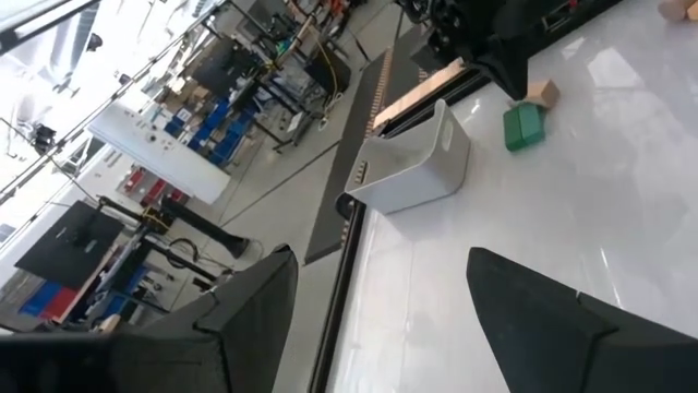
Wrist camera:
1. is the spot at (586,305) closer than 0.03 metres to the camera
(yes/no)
no
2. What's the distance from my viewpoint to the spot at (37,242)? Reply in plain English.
The distance between the lens and the spot at (37,242) is 2.40 metres.
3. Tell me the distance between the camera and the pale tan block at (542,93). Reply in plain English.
The distance between the camera and the pale tan block at (542,93) comes out to 0.47 metres.
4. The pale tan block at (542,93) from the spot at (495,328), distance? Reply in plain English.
The spot at (495,328) lies at a distance from the pale tan block at (542,93) of about 0.47 metres.
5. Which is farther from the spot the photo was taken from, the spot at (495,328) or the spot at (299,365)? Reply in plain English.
When the spot at (495,328) and the spot at (299,365) are compared by camera distance, the farther is the spot at (299,365).
